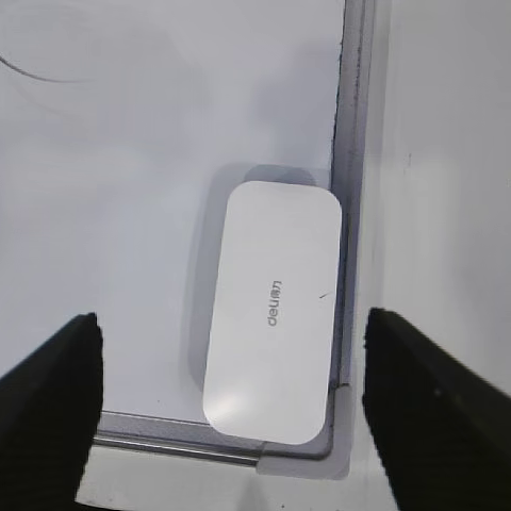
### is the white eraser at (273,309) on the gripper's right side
Yes.

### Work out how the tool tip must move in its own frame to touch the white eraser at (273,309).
Right: 0.9 inches, down: 2.7 inches, forward: 4.8 inches.

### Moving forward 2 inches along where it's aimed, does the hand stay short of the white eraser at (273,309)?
Yes.

